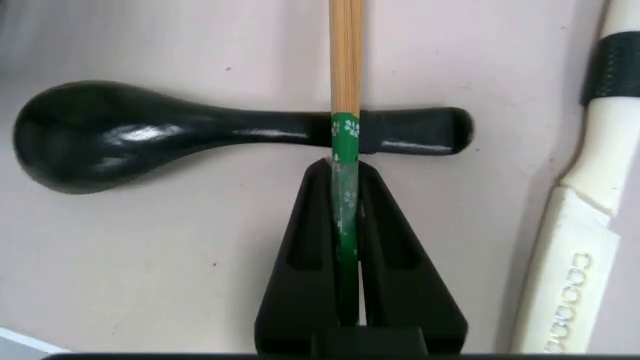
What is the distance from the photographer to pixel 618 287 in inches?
5.35

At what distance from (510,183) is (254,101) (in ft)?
0.370

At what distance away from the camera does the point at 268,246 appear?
0.126 meters

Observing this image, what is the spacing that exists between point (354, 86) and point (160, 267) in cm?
9.7

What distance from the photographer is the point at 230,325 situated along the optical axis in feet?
0.403

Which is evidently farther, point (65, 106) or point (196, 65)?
point (196, 65)

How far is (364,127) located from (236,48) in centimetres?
6.2

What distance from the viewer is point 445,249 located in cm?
13.1

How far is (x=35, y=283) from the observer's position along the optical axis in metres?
0.119

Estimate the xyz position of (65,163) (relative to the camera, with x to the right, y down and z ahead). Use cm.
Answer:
(-8.1, -0.6, 10.4)

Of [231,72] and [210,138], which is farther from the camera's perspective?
[231,72]

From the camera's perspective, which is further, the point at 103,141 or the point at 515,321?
the point at 515,321

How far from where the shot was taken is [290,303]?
0.235ft

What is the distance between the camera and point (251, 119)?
0.111 metres

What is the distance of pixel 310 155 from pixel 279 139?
1.9 centimetres

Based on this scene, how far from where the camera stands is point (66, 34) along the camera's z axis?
127 mm

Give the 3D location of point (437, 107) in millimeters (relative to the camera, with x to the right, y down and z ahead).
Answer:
(52, -32, 136)
